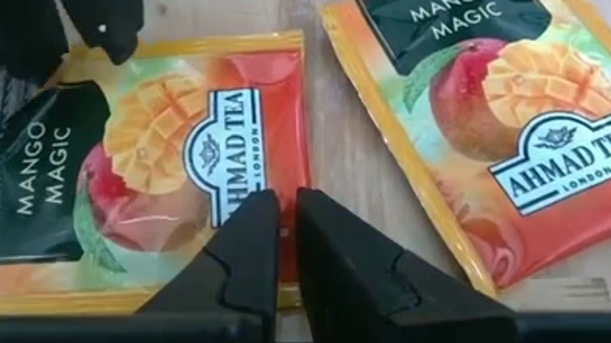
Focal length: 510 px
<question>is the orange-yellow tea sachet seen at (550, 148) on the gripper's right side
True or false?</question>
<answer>true</answer>
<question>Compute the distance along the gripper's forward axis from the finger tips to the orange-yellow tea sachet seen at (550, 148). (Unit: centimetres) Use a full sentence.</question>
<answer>Looking down the gripper's axis, the fingertips are behind the orange-yellow tea sachet seen at (550, 148) by 0.7 cm.</answer>
